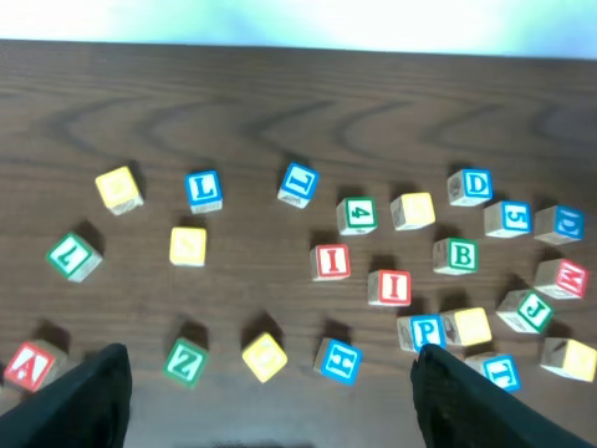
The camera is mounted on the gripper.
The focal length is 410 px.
1. What would you say the width of the yellow cube at 264,356 is in centimetres? Tell me briefly.
Maybe 3.1 cm.
2. what is distance of the block at 569,360 to the camera
I need it in centimetres. Tell me briefly.
Approximately 37.5 cm.
3. how far away is the yellow cube at 264,356 from the block at 569,360
I need it in centimetres. Tell me briefly.
Roughly 28.8 cm in a straight line.
